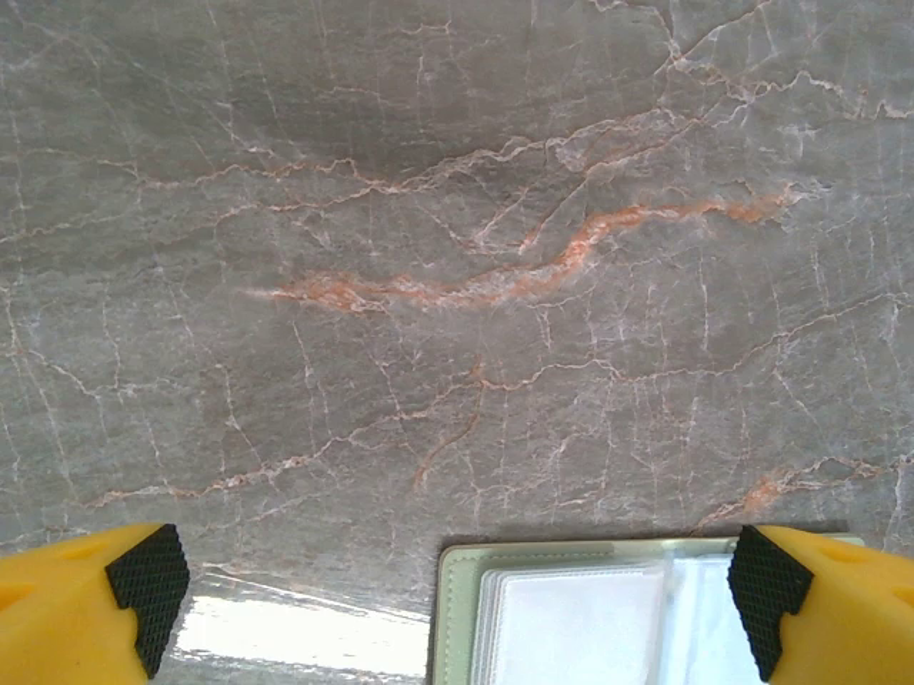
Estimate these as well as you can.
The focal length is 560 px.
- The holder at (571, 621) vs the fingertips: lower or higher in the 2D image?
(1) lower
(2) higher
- 1
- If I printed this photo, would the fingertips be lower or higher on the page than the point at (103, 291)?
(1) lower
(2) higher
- 1
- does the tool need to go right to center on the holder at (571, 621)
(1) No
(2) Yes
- 2
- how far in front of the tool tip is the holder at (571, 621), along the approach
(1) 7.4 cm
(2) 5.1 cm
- 2
